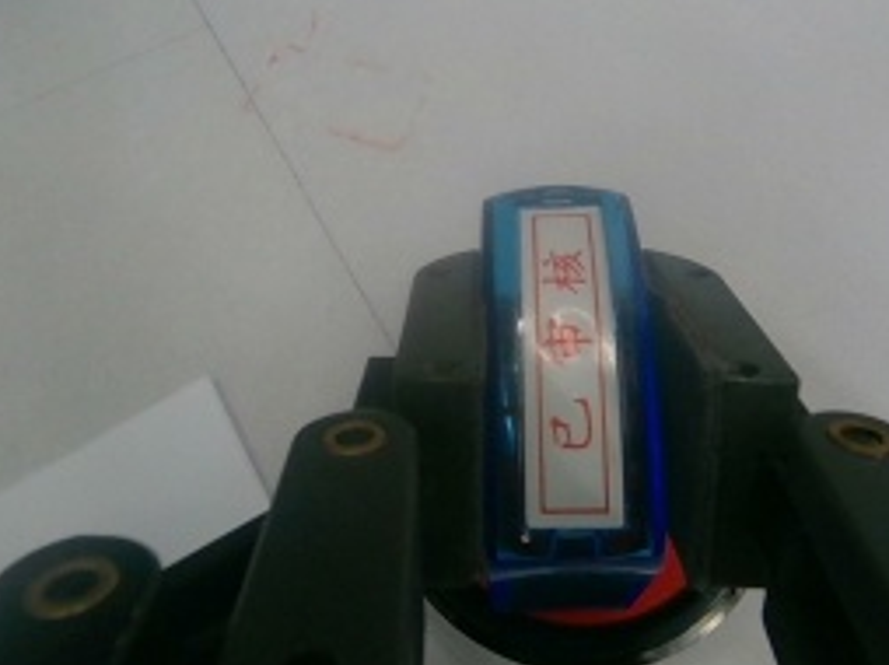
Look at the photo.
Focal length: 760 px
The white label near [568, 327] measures 1.0 centimeters across.
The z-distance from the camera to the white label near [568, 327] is 8.9 centimeters.
